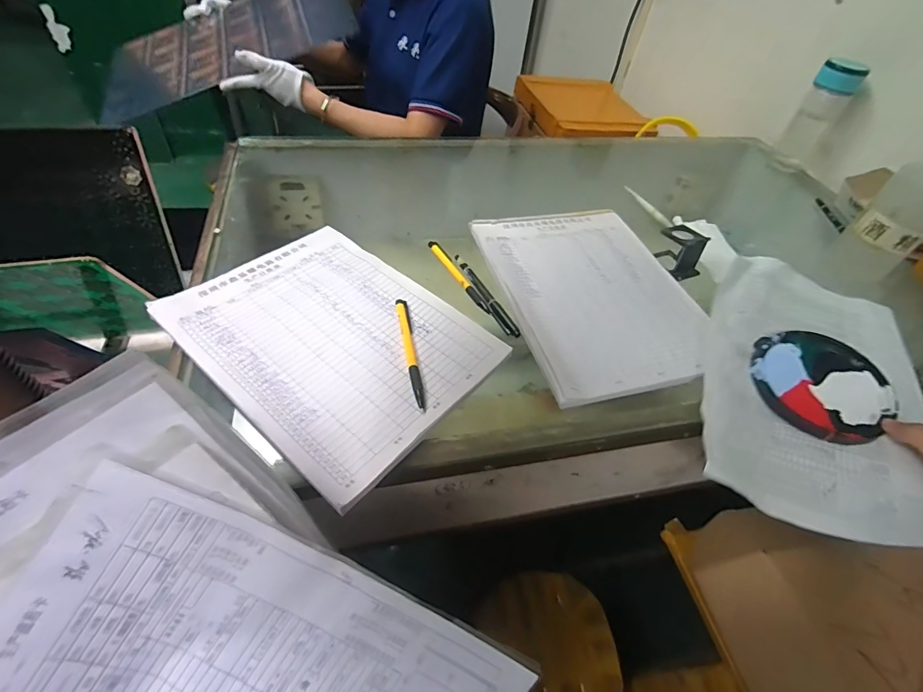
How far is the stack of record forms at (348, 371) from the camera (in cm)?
42.9
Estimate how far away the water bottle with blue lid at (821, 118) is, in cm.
75.6
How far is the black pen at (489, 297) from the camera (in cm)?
49.3
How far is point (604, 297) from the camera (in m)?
0.50
